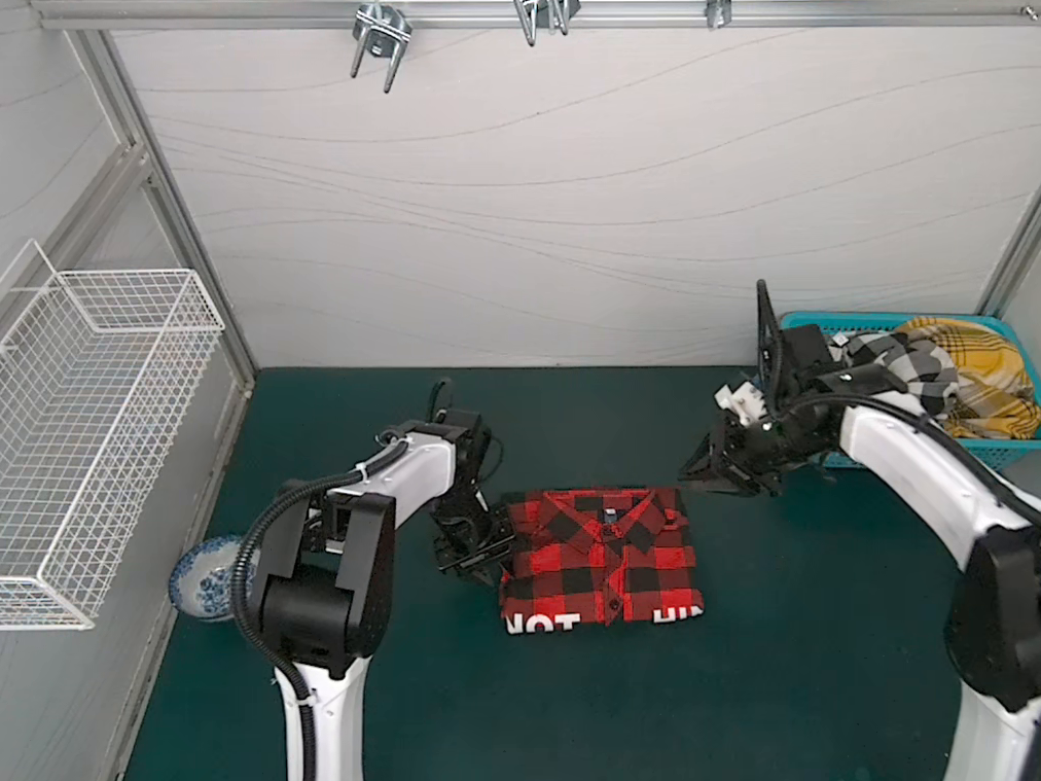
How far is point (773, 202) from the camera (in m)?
1.045
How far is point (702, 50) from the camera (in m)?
0.894
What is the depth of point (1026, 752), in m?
0.580
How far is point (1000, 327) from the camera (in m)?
1.161
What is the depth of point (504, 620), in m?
0.935
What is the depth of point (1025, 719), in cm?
55.7
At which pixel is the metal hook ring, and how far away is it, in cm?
(719, 13), 80.5 cm
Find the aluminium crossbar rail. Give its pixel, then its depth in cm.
(654, 4), 81.1 cm
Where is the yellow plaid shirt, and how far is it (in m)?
(995, 395), 1.070 m
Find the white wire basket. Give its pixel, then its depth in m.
(23, 481), 0.702 m
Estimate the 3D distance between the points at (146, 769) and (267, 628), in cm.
43.8
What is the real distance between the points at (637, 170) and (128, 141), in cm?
64.5
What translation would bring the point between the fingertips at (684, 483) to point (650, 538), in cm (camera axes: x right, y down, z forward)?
-3.3, 7.9, 8.6
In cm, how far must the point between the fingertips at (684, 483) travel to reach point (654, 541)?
12.5
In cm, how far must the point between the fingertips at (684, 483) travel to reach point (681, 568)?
12.6
